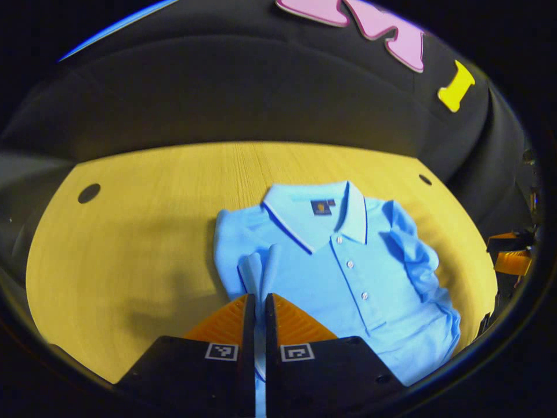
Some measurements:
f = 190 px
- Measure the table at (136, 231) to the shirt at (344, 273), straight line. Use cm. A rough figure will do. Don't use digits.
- twenty-seven centimetres
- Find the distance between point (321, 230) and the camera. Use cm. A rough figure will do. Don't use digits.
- twenty-four centimetres
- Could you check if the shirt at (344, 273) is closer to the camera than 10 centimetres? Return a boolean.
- false
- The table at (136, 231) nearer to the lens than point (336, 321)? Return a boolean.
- false
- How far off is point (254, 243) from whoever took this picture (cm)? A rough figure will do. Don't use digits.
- twenty-one centimetres
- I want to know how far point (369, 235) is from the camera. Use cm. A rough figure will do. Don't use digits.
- twenty-five centimetres
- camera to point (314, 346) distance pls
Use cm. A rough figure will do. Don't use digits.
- six centimetres
